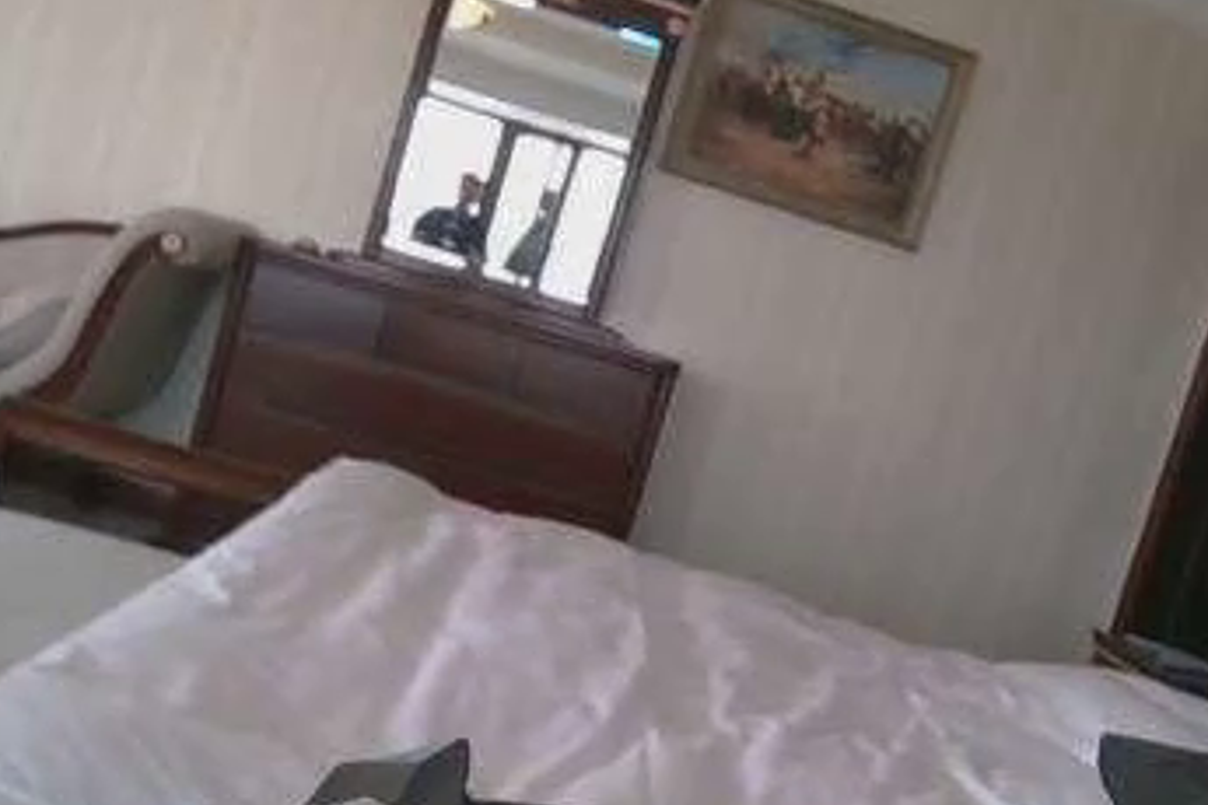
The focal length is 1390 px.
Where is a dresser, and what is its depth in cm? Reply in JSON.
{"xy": [523, 411], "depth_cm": 358.5}
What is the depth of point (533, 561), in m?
1.81
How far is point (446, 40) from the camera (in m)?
3.87
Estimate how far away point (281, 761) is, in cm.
92.9
